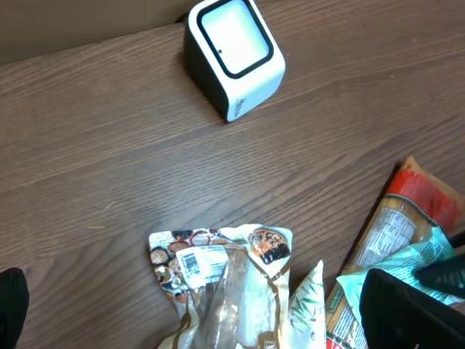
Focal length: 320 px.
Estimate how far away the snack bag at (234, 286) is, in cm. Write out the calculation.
Actual span ~ 13.2 cm
Edge pixels: (161, 286), (287, 286)
Apparent span = 287 - 161 = 126 px
Depth = focal length * actual span / apparent span = 320 * 13.2 / 126 = 33.5 cm
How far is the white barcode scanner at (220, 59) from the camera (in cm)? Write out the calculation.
Actual span ~ 10.5 cm
Edge pixels: (191, 75), (270, 32)
Apparent span = sqrt((270 - 191)**2 + (75 - 32)**2) = 90 px
Depth = focal length * actual span / apparent span = 320 * 10.5 / 90 = 37.3 cm
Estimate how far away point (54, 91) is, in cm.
39.7
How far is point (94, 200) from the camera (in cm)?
36.4
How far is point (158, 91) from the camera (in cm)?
41.1
